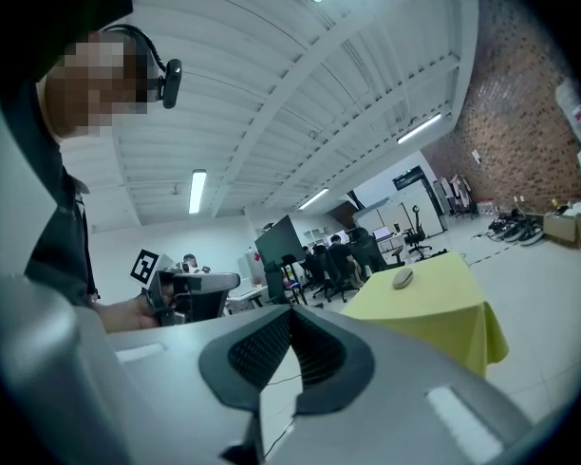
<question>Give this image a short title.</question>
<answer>Gripper's view of a busy workspace</answer>
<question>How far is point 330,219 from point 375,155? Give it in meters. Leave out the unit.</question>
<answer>2.97</answer>
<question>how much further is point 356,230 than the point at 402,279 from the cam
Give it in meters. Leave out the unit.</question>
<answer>1.12</answer>
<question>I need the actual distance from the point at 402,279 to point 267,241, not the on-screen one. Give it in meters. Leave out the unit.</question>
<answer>2.27</answer>
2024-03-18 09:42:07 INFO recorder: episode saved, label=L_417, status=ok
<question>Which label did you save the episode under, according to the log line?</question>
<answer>The episode was saved under the label L_417.</answer>
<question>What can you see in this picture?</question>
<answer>A tilted, wide-angle view of a workspace with a white ceiling and a brick wall, showing a small rounded object on a table with a yellow-green cloth, people seated in the background, and a person with a blurred face close by on the left.</answer>
